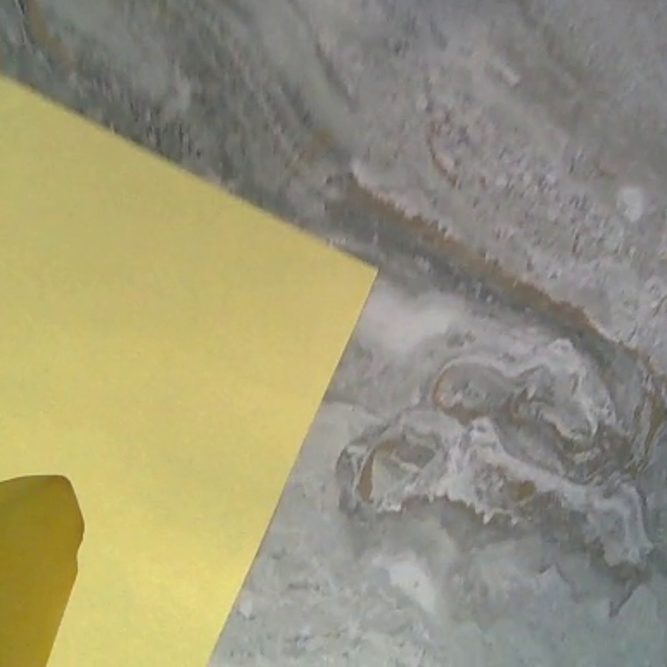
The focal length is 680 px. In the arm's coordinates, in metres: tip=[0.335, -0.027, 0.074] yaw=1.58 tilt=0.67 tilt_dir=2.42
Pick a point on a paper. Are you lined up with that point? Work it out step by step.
Paper: pixel (63, 308)
Where the gripper would land if lowered straight down: (282, 424)
Error right in the picture ~ -0.043 m
Error up in the picture ~ 0.025 m
Picture right, in the arm's axes = (cos(yaw), sin(yaw)) = (cos(1.58), sin(1.58)) = (-0.009, 1.000)
Picture up, in the arm's axes = (-sin(yaw), cos(yaw)) = (-1.000, -0.009)
Move = error right * picture right + error up * picture up = -0.043 * (-0.009, 1.000) + 0.025 * (-1.000, -0.009) = (-0.025, -0.043) m
Target = tip + move = (0.335, -0.027) + (-0.025, -0.043) = (0.310, -0.070) m
Distance to move = sqrt((-0.025)**2 + (-0.043)**2) = 0.050 m
Lined up (within 0.02 m)? 0.050 >= 0.02, so no
